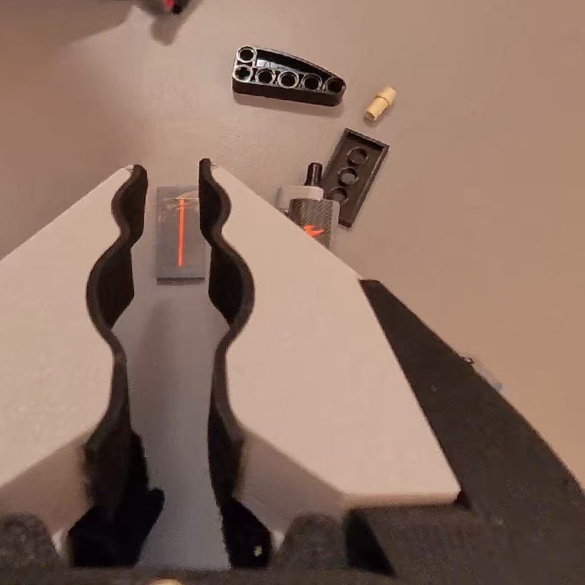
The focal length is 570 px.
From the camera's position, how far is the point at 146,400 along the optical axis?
0.581ft

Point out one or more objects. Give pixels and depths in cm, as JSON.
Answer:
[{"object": "dark tile", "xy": [180, 232], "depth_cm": 18.6}]

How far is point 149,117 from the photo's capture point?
19.5 centimetres

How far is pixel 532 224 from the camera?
0.663ft

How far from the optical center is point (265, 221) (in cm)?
11.0

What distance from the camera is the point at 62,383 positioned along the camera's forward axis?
2.86 inches

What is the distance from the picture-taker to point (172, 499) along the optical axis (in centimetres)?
17.3
